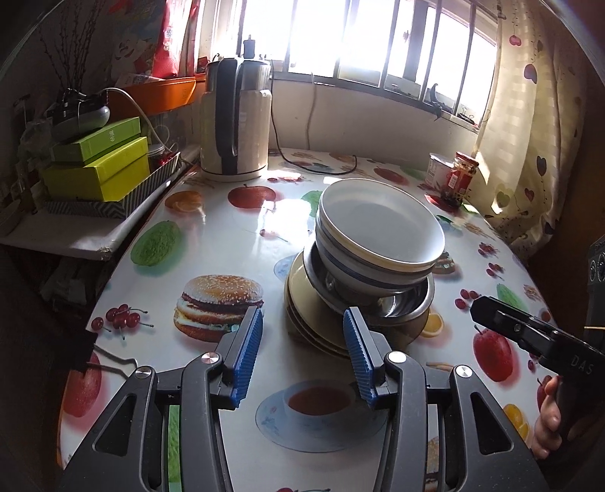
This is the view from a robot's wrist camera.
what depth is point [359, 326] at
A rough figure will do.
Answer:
~10 cm.
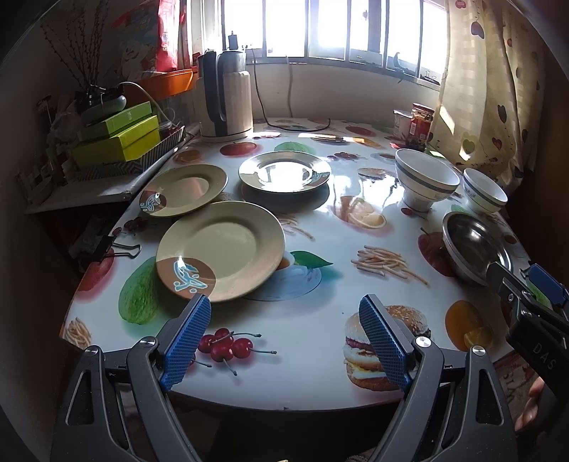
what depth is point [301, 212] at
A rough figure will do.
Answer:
~29 cm.
